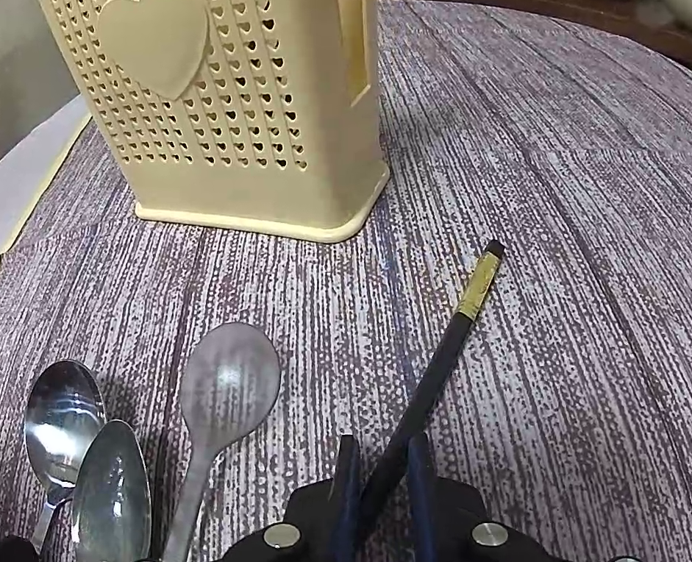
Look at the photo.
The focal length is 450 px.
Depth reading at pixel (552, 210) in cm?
The depth is 18.9 cm.
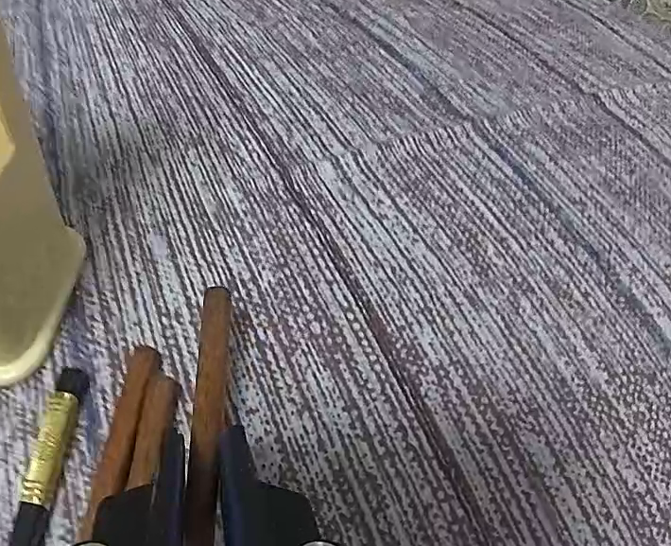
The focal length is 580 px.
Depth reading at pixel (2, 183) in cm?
The depth is 12.7 cm.
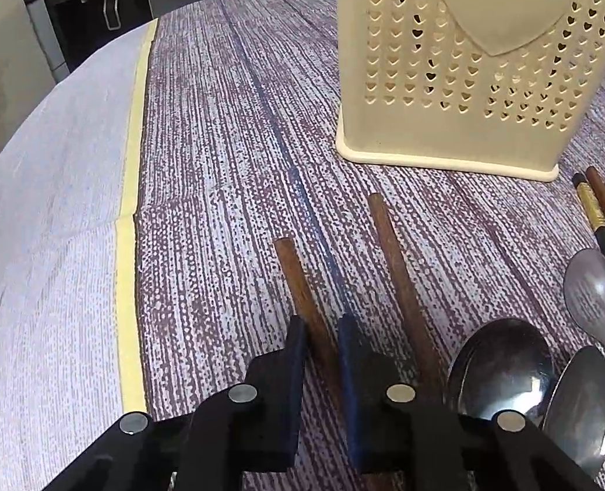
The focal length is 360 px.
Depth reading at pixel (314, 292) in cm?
The depth is 14.0 cm.
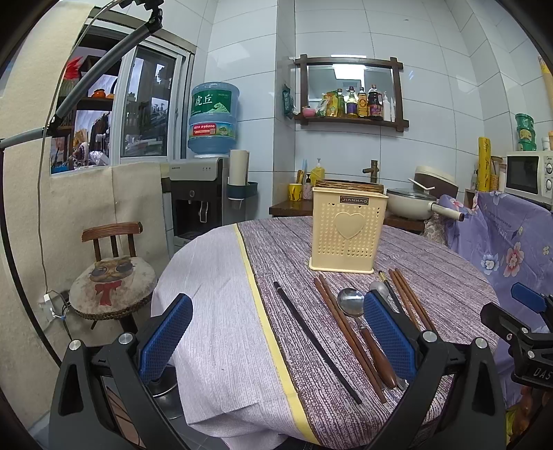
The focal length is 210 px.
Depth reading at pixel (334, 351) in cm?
The depth is 20.4 cm.
